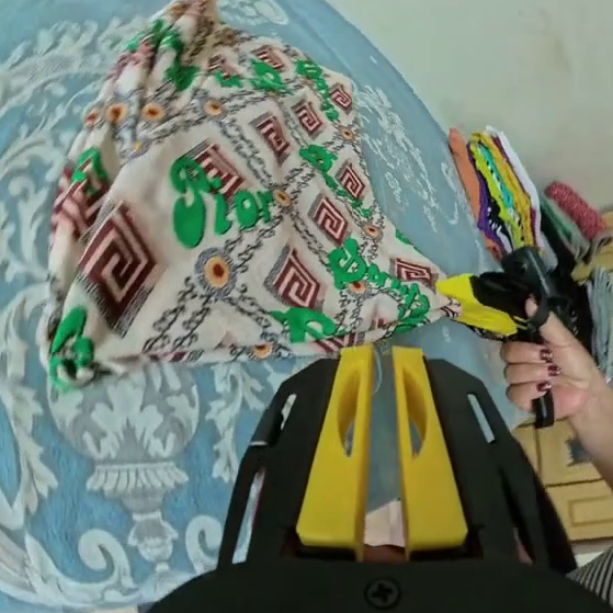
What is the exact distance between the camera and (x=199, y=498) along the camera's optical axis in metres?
0.136

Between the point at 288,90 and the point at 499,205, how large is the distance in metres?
0.829

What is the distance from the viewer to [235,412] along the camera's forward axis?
17.4cm

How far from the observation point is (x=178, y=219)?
170 mm

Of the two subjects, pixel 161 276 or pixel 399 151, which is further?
pixel 399 151

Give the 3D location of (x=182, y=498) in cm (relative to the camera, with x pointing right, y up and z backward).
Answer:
(-6.7, -9.0, -13.1)

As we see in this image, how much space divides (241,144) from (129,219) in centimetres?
13.0

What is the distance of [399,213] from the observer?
0.477 meters

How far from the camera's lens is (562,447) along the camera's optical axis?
1.235 metres

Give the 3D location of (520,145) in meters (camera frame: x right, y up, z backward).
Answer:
(0.874, 0.761, -1.052)

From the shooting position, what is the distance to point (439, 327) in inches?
16.50

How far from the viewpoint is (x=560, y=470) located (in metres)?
1.197

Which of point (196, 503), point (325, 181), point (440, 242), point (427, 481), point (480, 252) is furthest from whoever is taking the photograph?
point (480, 252)

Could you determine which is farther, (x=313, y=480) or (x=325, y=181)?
(x=325, y=181)

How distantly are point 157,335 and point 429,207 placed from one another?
1.961ft

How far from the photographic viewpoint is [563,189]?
114.1 cm

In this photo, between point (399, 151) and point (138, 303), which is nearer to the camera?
point (138, 303)

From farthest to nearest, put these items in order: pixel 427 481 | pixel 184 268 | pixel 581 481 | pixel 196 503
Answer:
pixel 581 481, pixel 184 268, pixel 196 503, pixel 427 481

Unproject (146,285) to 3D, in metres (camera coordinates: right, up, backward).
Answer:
(-0.081, 0.013, -0.149)

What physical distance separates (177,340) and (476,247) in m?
0.866

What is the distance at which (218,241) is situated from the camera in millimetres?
189

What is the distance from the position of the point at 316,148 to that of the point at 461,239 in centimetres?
51.7
